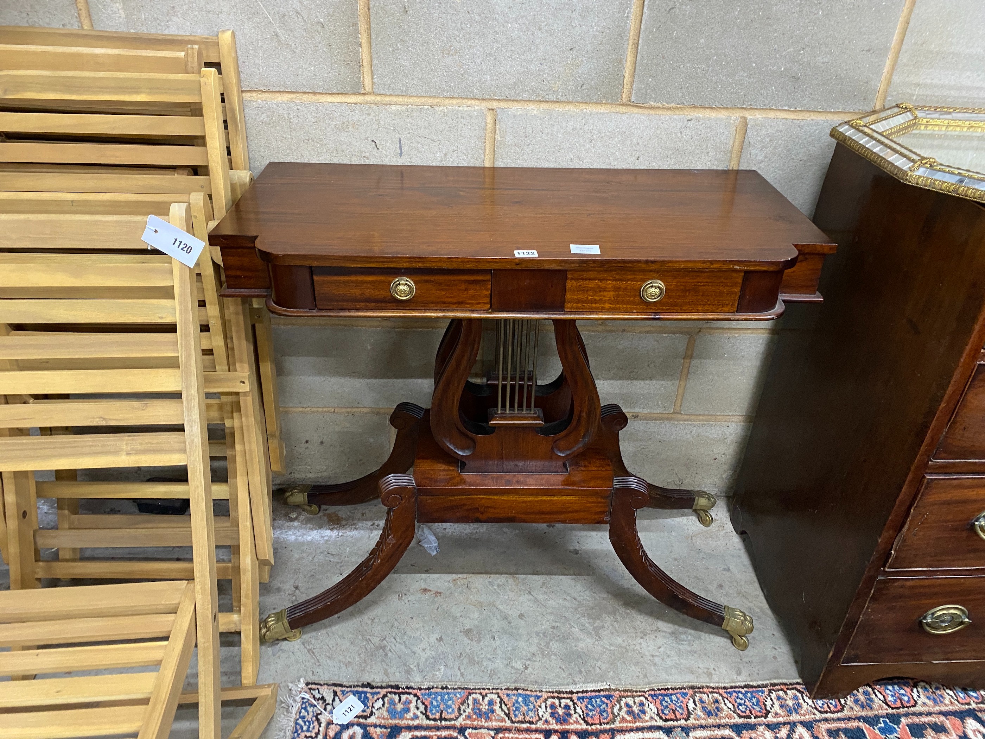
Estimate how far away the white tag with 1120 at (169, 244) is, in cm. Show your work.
Edges: (145, 226), (198, 255)
Physical span ≈ 9.4 cm
Span in pixels = √((198 - 145)² + (255 - 226)²) = 60 px
Focal length ≈ 660 px
Depth = focal length · physical span / span in pixels = 660 · 9.4 / 60 = 103.4 cm
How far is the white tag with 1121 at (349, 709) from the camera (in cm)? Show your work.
Edges: (333, 722), (360, 700)
Physical span ≈ 7.7 cm
Span in pixels = √((360 - 333)² + (722 - 700)²) = 35 px
Depth = focal length · physical span / span in pixels = 660 · 7.7 / 35 = 145.2 cm
